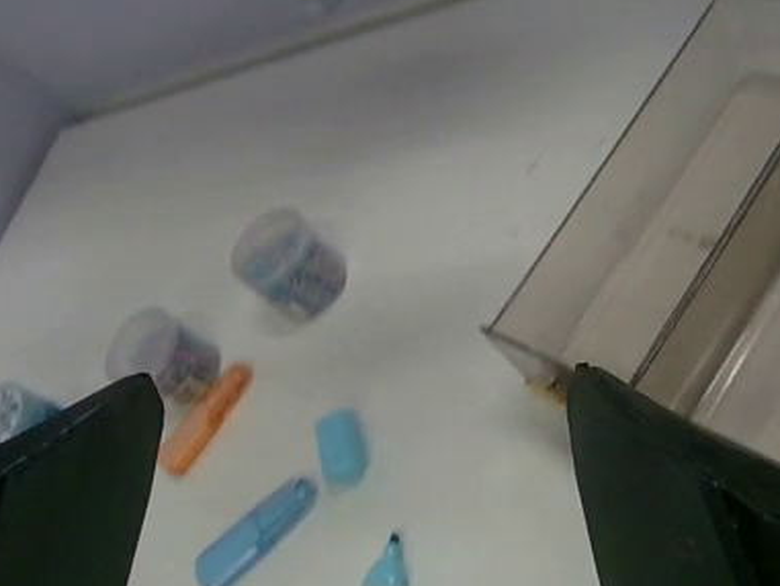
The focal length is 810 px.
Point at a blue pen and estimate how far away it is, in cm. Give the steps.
Pixel: (234, 554)
Opposite edges: (199, 584), (313, 481)
Apparent span = √((313 - 199)² + (584 - 481)²) = 154 px
True span ≈ 8.8 cm
Distance = focal length · true span / apparent span = 810 · 8.8 / 154 = 46.3 cm
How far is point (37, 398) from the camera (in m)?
0.573
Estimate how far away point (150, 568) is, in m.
0.506
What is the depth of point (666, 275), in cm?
42.0
